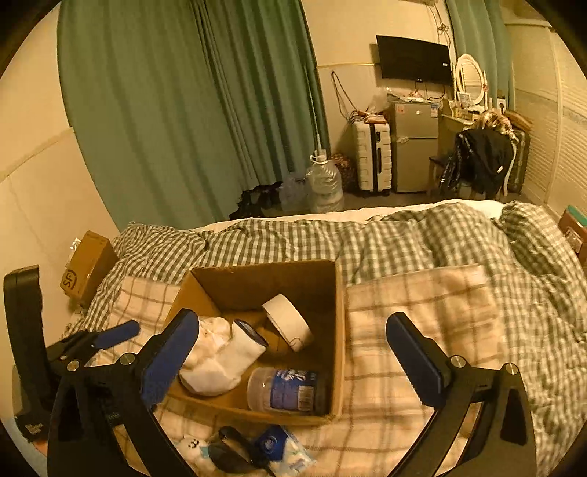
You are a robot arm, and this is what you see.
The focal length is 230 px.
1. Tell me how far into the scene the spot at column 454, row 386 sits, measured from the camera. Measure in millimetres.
51 mm
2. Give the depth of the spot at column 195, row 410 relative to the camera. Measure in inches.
9.7 in
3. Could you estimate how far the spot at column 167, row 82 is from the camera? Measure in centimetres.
100.7 cm
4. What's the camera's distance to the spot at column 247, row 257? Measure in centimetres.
45.5 cm
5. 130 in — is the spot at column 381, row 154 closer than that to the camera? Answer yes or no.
Yes
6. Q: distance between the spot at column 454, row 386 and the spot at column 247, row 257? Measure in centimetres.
43.1 cm
